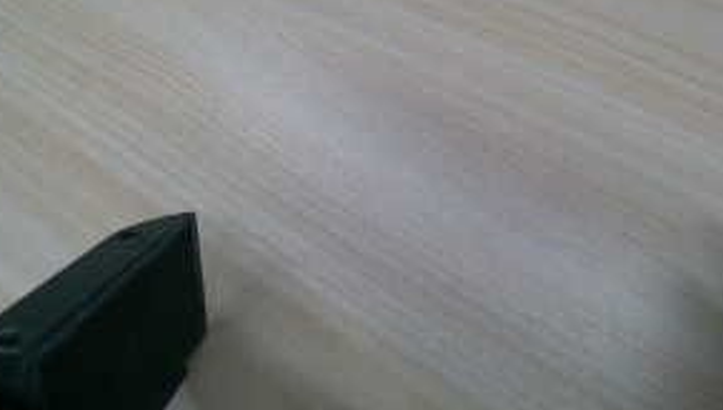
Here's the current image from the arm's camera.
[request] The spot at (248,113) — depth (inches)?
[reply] 4.7
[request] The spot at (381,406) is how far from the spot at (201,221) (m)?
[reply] 0.049
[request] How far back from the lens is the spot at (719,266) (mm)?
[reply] 98
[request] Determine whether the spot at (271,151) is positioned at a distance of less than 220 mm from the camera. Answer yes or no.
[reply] yes
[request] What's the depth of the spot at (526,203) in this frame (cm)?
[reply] 10.6
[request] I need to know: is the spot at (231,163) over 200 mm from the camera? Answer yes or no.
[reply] no
